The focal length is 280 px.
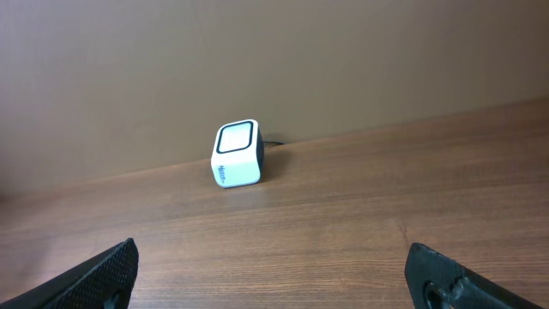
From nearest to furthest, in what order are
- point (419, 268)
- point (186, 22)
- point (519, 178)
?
point (419, 268)
point (519, 178)
point (186, 22)

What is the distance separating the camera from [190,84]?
60.7 cm

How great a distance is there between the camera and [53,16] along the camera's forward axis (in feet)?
1.89

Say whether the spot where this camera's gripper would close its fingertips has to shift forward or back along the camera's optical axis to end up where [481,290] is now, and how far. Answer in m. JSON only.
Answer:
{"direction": "back", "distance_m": 0.032}

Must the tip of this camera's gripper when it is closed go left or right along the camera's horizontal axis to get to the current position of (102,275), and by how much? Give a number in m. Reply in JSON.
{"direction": "left", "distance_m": 0.046}

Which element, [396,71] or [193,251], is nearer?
[193,251]

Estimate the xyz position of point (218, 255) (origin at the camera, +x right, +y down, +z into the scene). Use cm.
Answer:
(-7.2, 13.7, 37.4)

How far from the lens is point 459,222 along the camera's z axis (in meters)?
0.32

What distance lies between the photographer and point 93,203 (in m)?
0.63

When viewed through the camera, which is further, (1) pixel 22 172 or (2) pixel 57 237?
(1) pixel 22 172

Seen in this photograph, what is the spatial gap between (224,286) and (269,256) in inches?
2.51

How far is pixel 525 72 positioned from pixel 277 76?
45.8 centimetres

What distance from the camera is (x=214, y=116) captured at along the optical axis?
635 mm

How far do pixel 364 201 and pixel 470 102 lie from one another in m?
0.34

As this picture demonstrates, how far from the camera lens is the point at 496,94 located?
0.53 meters

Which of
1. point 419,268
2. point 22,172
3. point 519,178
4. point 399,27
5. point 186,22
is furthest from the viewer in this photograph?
point 22,172

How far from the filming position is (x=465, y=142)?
0.46 m

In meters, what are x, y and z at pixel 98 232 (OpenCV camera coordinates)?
(-0.323, 0.146, 0.514)

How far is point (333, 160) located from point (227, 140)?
20.6cm

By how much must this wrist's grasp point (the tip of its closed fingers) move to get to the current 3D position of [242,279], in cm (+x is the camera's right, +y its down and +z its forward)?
(-3.5, 11.3, 23.2)

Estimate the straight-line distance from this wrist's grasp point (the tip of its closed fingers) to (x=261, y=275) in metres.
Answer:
0.25

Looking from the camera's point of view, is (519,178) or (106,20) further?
(106,20)

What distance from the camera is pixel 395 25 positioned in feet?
1.64

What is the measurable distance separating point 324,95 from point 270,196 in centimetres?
24.7

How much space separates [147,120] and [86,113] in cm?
16.0

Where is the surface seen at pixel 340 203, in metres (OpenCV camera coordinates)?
(0.099, 0.073, 0.403)

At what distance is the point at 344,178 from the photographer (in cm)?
45.9
